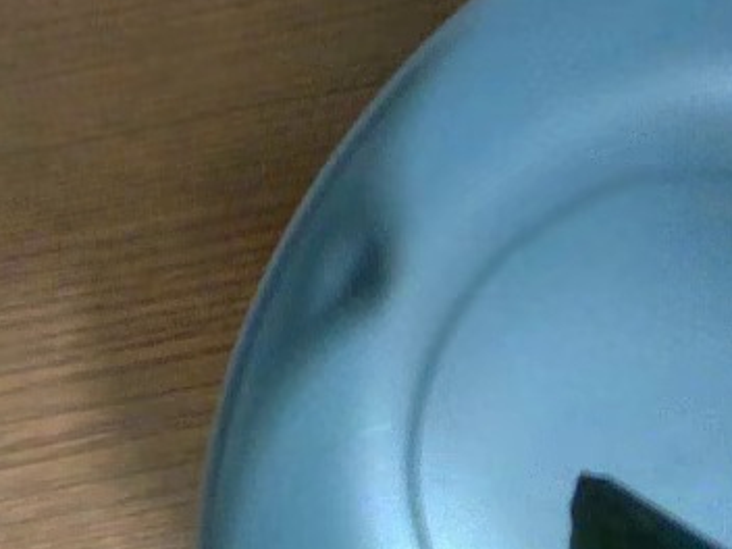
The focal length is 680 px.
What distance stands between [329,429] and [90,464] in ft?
0.159

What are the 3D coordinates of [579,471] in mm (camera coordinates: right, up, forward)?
(44, -41, 151)

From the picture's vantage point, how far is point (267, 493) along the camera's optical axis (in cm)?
13.1

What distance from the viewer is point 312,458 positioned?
0.133m

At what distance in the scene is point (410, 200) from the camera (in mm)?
131

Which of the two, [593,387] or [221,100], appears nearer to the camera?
[221,100]

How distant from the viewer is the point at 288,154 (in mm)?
132

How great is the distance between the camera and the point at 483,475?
0.146 metres

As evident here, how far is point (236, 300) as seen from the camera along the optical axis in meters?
0.131

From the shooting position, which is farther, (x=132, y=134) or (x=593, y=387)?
(x=593, y=387)

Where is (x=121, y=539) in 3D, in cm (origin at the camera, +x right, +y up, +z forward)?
(-4.9, -5.4, 13.1)

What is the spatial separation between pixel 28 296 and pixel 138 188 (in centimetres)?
3.0

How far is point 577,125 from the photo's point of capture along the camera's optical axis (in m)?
0.138

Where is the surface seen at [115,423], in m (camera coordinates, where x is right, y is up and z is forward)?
(-0.050, -0.030, 0.128)

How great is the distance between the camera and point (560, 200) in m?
0.143

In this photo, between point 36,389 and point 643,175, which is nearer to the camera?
point 36,389

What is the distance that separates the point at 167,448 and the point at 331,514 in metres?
0.035

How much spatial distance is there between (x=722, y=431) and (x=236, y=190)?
0.380 feet

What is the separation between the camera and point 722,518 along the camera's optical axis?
0.527 feet

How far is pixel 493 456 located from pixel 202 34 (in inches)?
4.07

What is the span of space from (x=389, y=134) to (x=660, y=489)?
0.318 feet
